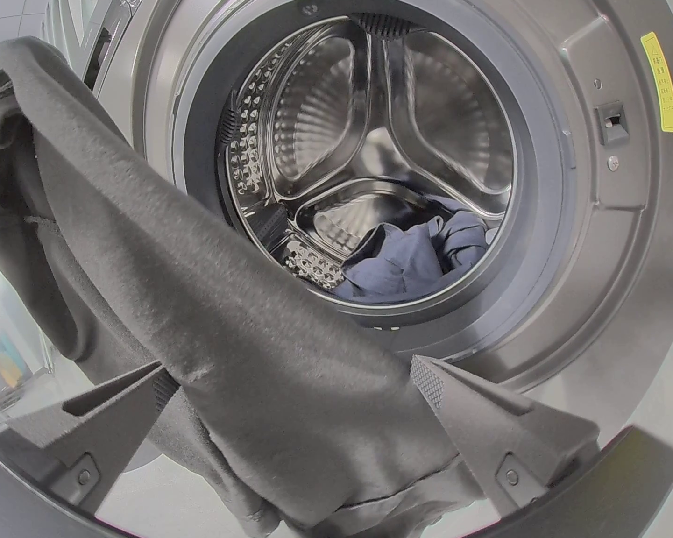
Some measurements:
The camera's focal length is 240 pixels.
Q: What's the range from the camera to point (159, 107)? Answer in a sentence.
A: The camera is separated from point (159, 107) by 16.2 cm.
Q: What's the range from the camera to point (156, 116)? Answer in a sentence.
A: The camera is separated from point (156, 116) by 16.9 cm.
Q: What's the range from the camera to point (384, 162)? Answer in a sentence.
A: The camera is separated from point (384, 162) by 38.7 cm.
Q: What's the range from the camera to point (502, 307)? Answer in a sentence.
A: The camera is separated from point (502, 307) by 15.8 cm.
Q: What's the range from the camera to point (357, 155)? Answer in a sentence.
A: The camera is separated from point (357, 155) by 39.5 cm.
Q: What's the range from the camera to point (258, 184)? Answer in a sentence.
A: The camera is separated from point (258, 184) by 47.4 cm.
